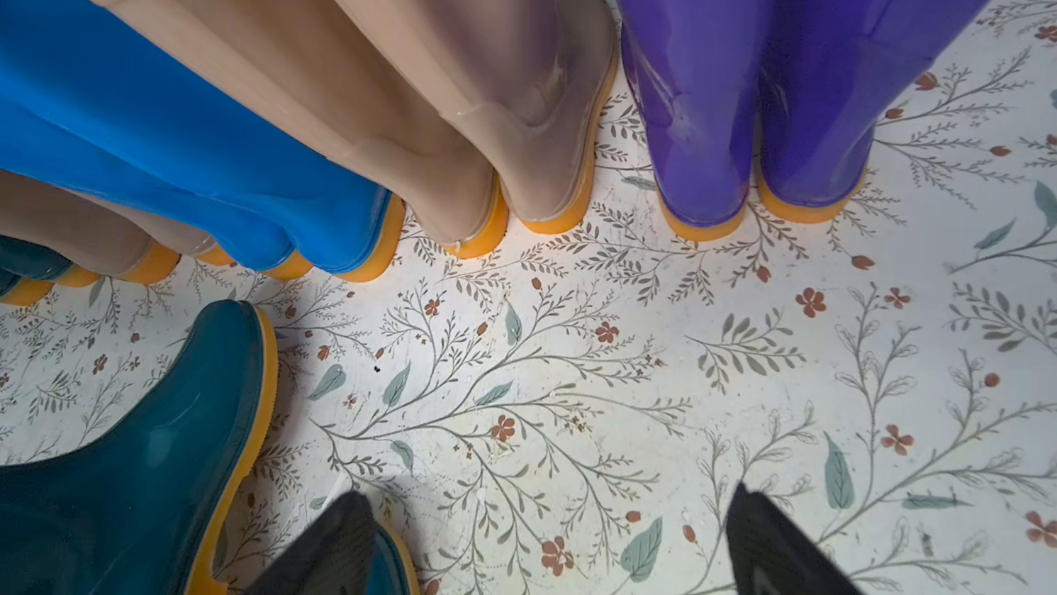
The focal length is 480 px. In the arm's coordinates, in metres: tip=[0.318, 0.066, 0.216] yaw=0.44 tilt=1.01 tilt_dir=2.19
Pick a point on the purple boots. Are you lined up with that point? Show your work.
Purple boots: at (744, 49)
Spot straight below the gripper: (656, 534)
Offset right in the picture ≈ 0.063 m
Offset up in the picture ≈ 0.148 m
Picture right, in the arm's axes = (cos(yaw), sin(yaw)) = (cos(0.44), sin(0.44)) = (0.905, 0.426)
Picture up, in the arm's axes = (-sin(yaw), cos(yaw)) = (-0.426, 0.905)
Move = offset right × picture right + offset up × picture up = 0.063 × (0.905, 0.426) + 0.148 × (-0.426, 0.905) = (-0.006, 0.161) m
New position = tip + move = (0.318, 0.066) + (-0.006, 0.161) = (0.312, 0.227) m
Distance to move = √((-0.006)² + 0.161²) = 0.161 m
Lined up (within 0.02 m)? 0.161 ≥ 0.02, so no
